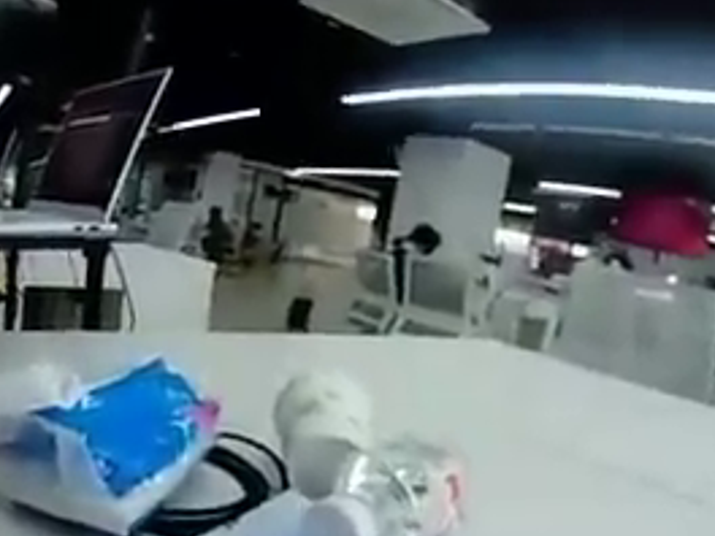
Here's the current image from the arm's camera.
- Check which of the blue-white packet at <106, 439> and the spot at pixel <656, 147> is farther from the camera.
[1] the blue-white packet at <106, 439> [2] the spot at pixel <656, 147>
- 2
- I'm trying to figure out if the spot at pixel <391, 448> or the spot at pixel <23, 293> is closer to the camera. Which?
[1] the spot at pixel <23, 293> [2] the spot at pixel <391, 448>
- 2
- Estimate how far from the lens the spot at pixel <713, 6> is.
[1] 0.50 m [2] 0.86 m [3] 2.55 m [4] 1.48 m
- 3
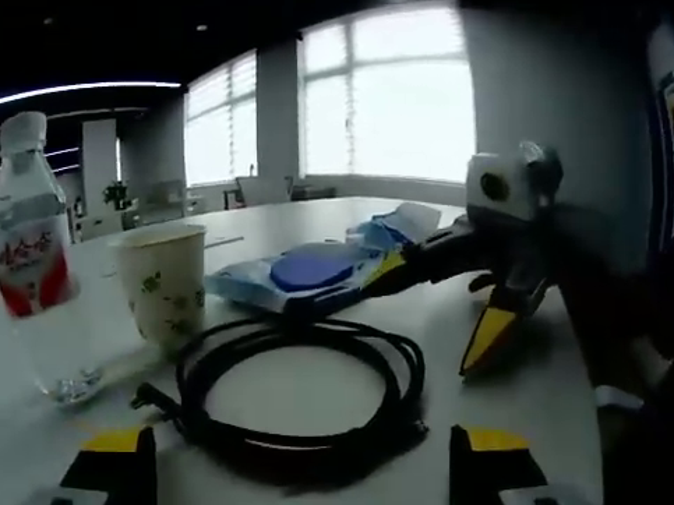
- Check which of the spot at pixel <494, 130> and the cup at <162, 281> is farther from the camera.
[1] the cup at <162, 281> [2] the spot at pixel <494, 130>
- 2
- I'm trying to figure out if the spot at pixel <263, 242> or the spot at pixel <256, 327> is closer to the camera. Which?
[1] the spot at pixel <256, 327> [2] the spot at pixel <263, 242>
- 1
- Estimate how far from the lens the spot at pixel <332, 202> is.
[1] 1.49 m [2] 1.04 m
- 1
